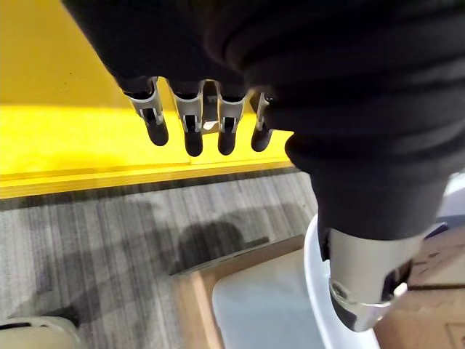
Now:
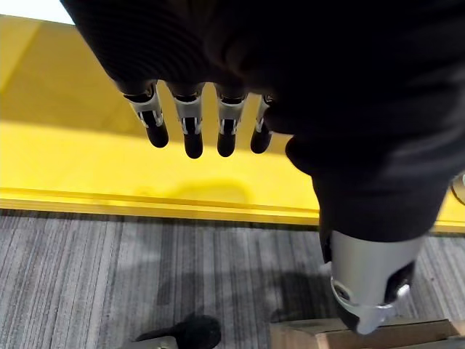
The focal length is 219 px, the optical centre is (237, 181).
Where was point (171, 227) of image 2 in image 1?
[41, 209]
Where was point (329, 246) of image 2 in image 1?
on the gripper
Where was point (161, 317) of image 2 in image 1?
[45, 304]
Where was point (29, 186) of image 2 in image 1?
out of view
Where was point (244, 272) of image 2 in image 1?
[138, 237]
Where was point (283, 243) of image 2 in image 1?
[177, 201]
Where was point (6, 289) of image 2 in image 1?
out of view
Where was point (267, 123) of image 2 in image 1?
on the gripper
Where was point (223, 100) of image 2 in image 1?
on the gripper
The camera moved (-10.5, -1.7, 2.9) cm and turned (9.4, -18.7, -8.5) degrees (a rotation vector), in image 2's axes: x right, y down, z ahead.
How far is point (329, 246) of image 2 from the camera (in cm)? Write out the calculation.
Match in image 1: it moves with the camera, so can't triangulate
Depth ≈ 7.2 cm
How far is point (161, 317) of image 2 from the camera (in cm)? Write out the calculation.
Match in image 1: (45, 304)
Lens distortion: small
Without the rotation = (45, 304) rotated by (-9.4, 18.7, 8.5) degrees = (120, 301)
Parallax in x = 120 - 161 = -41 px
Pixels from centre = 120 - 237 = -117 px
Depth = (focal length * move right - pixels from centre * move ahead) / parallax = (219 * (-10.5) - (-117) * 2.9) / (-41) = (-2299.5 - (-339.3)) / (-41) = -1960.2 / (-41) = 47.8 cm
